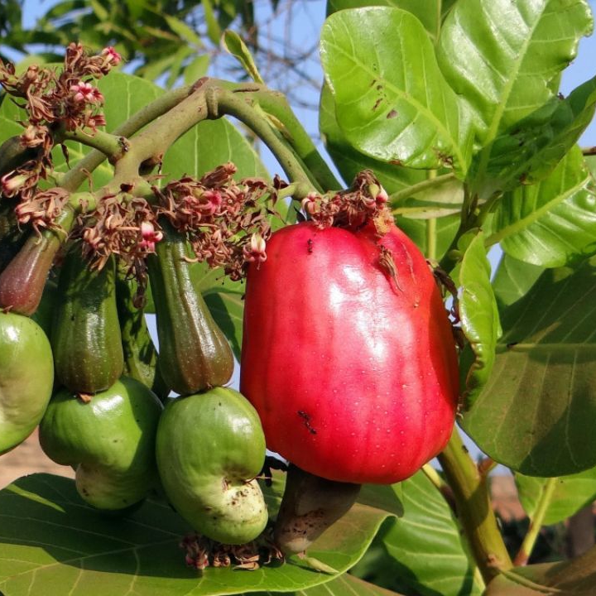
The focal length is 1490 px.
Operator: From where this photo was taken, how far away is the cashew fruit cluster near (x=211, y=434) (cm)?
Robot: 36.4 centimeters
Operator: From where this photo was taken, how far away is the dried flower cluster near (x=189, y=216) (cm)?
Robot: 37.9 centimeters
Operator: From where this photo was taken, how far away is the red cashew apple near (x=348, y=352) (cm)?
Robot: 38.3 centimeters
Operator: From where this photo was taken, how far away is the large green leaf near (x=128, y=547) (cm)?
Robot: 41.6 centimeters
